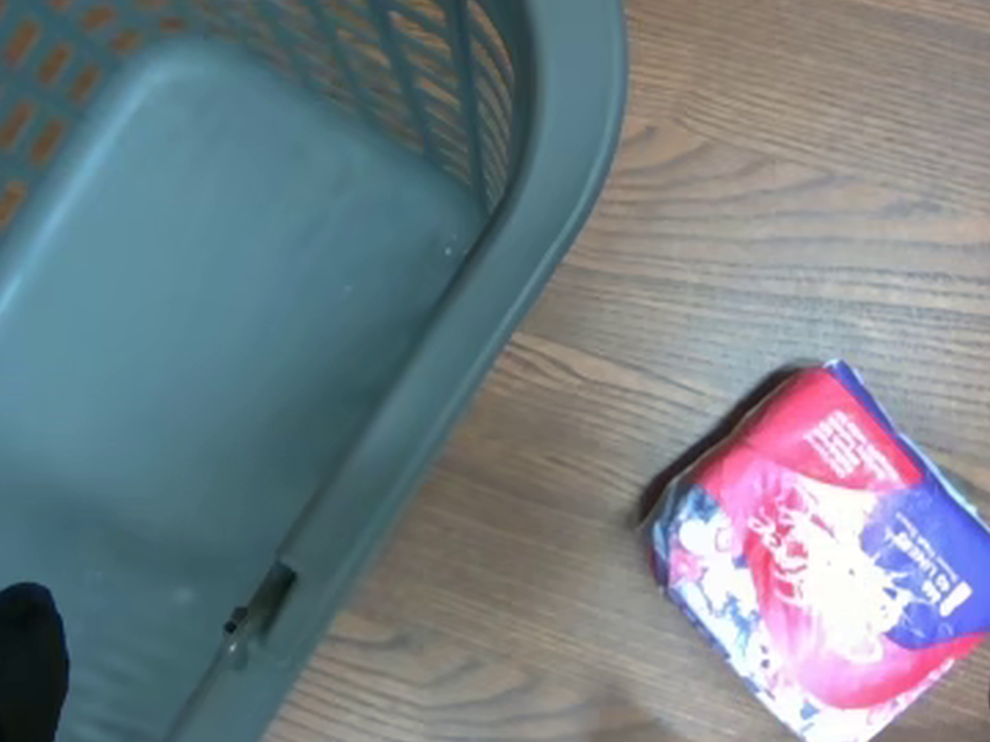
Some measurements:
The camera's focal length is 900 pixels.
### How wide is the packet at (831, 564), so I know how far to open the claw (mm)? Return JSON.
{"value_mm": 121}

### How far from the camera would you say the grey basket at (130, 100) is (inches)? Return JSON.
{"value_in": 18.0}

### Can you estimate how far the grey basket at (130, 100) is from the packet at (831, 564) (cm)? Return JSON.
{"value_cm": 40.3}

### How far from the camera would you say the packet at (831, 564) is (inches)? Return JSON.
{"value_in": 14.9}

